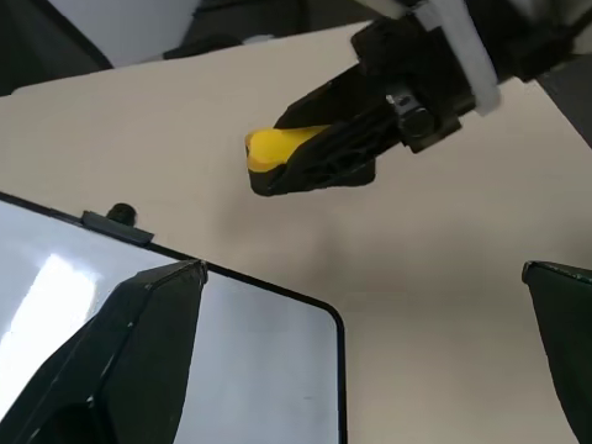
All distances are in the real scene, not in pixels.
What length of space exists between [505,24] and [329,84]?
8.9 centimetres

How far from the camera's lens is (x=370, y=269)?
287mm

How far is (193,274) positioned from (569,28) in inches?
7.15

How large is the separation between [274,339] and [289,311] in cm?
1.9

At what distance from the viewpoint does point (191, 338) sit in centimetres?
9.7

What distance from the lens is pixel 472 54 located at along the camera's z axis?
0.191 metres

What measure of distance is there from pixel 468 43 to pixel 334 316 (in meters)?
0.144

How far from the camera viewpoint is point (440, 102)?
205 mm

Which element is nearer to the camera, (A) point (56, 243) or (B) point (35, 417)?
(B) point (35, 417)

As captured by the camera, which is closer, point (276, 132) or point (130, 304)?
point (130, 304)

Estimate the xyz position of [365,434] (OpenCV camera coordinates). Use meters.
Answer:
(0.032, 0.097, 0.216)

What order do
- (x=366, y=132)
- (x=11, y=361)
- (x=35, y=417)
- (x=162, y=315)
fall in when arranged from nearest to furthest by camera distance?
(x=35, y=417)
(x=162, y=315)
(x=11, y=361)
(x=366, y=132)

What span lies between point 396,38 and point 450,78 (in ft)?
0.091

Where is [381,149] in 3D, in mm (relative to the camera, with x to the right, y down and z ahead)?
(39, -33, 220)

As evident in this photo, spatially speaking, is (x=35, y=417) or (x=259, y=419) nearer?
(x=35, y=417)

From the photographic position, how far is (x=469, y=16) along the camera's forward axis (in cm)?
18.7

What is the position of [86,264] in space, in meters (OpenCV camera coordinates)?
(-0.088, 0.018, 0.211)

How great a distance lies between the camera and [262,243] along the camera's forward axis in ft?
1.042

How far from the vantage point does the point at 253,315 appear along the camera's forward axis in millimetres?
232

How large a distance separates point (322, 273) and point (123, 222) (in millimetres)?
117

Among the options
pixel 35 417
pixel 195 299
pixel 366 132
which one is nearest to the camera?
pixel 35 417

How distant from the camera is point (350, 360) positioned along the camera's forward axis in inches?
9.67

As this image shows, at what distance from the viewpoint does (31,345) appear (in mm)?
180
